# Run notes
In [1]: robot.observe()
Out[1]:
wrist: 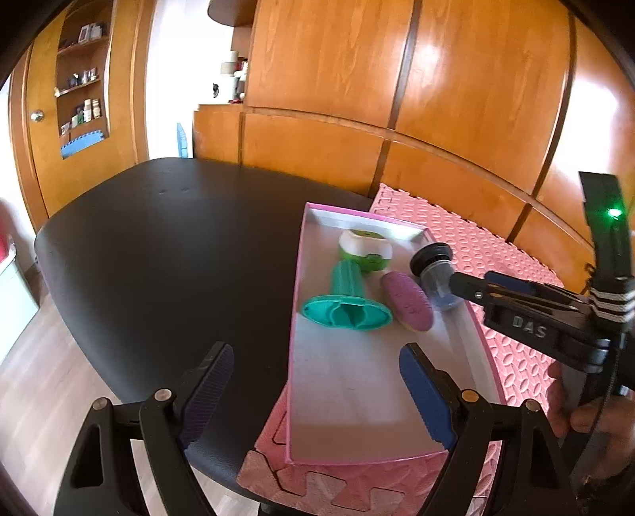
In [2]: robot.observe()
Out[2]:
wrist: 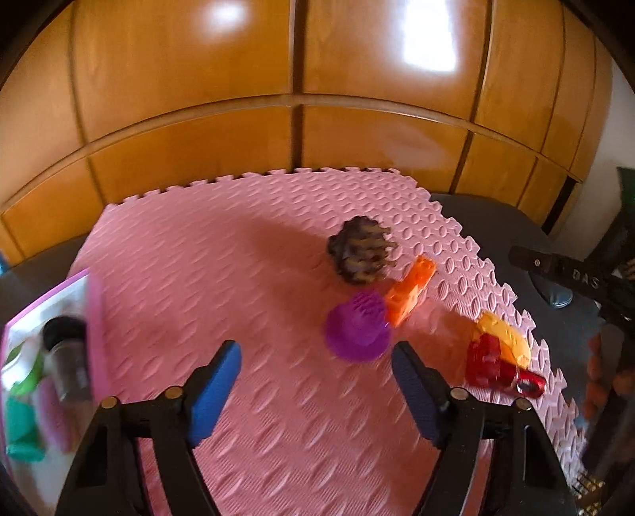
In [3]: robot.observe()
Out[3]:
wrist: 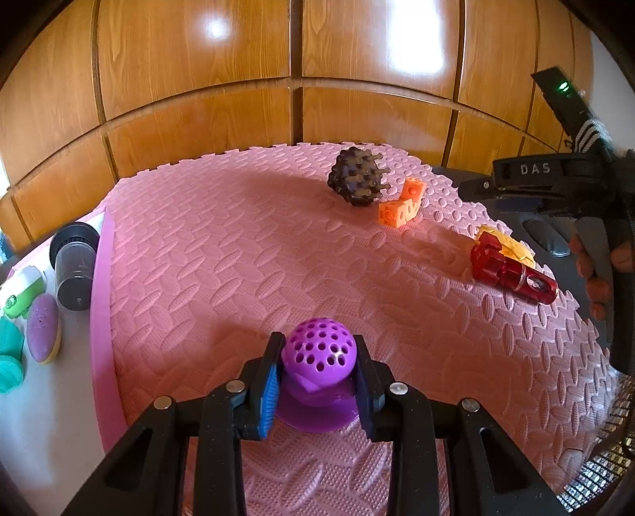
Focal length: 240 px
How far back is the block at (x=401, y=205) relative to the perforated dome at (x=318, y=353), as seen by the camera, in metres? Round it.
0.11 m
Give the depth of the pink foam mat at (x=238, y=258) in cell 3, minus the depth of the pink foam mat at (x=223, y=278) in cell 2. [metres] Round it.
-0.04 m
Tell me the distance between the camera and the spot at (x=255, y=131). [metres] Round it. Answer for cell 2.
0.33 m
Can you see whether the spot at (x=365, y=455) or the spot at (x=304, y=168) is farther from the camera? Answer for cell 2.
the spot at (x=304, y=168)
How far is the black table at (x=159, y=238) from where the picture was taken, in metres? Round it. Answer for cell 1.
0.32 m
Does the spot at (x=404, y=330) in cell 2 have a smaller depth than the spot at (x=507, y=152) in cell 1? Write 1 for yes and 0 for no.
1
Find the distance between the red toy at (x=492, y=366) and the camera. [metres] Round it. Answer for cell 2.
0.15 m
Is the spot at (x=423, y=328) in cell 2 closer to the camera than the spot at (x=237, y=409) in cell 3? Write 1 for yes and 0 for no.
0
